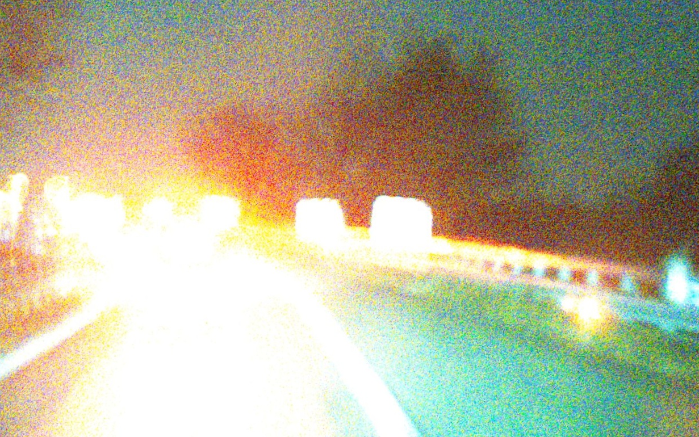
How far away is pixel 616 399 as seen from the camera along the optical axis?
8.97 meters

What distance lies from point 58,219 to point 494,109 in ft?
149

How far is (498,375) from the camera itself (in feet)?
33.2

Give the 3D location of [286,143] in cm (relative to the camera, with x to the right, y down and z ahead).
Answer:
(-278, -315, 4051)

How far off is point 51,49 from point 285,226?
55.8 feet

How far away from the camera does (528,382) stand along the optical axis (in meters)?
9.78

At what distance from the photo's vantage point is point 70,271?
24810mm

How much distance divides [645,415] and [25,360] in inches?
279

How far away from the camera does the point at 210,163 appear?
54.9m

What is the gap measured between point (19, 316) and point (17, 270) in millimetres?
2027

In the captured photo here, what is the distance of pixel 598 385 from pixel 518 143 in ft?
96.3

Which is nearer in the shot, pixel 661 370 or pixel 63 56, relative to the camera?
pixel 661 370

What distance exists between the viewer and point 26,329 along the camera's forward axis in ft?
45.1

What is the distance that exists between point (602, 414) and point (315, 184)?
3285cm

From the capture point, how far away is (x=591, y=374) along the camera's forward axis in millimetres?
10299

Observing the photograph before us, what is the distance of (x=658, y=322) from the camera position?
487 inches

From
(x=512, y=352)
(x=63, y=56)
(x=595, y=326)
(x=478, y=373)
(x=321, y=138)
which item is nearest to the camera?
(x=478, y=373)

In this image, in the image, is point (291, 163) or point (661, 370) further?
point (291, 163)

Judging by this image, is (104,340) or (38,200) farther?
(38,200)

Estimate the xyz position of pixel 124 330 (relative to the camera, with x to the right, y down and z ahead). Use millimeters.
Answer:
(-3082, 1461, 12425)

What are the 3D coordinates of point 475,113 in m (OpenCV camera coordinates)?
(5.26, -4.21, 38.87)

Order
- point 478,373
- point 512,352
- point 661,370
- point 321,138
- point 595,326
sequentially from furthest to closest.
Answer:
point 321,138 > point 595,326 > point 512,352 > point 661,370 > point 478,373

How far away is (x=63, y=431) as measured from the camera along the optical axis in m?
7.00
